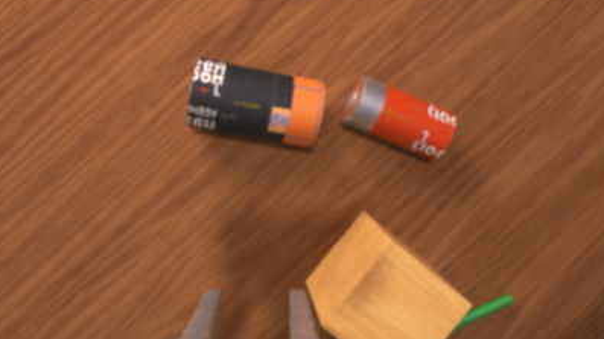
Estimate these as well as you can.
The arm brings its fingertips to the battery at [254, 104] by translating the gripper 0.2 inches to the left, 2.4 inches up and 3.0 inches forward.
Of the cube at [384, 300] and the battery at [399, 117], the manipulator's fingertips sit nearer to the cube.
Looking down the gripper's axis, the fingertips are behind pixel [279, 35] by 4.3 inches.
Pointing the fingers straight at pixel [279, 35] calls for a shift of 0.2 inches to the right and 3.7 inches up.
